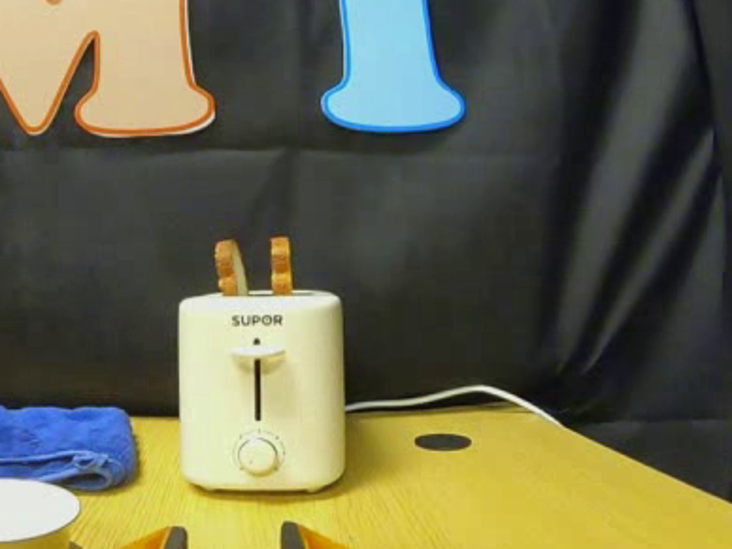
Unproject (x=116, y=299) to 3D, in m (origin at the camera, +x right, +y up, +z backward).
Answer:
(-0.282, -0.032, -0.640)

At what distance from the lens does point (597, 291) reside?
2.336 feet

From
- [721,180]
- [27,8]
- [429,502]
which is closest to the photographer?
[429,502]

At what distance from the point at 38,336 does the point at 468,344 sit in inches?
20.29

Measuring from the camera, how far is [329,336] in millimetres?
446

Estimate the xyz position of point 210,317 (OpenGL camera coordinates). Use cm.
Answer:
(-11.5, -3.7, -43.4)

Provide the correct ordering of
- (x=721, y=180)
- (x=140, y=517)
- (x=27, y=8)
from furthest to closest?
(x=721, y=180)
(x=27, y=8)
(x=140, y=517)

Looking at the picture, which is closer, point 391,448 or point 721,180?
point 391,448

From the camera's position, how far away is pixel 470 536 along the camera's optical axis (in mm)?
359

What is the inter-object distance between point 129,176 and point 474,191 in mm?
396

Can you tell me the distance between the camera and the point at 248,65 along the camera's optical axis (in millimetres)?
643

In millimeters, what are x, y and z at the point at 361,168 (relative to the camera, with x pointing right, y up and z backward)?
(-3, 136, -676)

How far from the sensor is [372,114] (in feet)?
2.204

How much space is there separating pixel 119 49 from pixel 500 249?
515mm

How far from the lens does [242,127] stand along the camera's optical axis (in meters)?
0.646

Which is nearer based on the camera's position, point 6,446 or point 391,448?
point 6,446

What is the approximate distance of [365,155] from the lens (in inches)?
26.60

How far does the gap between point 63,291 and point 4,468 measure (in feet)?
0.936

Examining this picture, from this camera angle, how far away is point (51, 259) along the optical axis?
0.615 metres

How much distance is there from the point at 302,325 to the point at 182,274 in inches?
10.73

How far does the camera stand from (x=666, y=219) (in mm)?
706

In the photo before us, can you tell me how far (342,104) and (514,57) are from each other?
0.774 feet

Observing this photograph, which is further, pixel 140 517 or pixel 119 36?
pixel 119 36
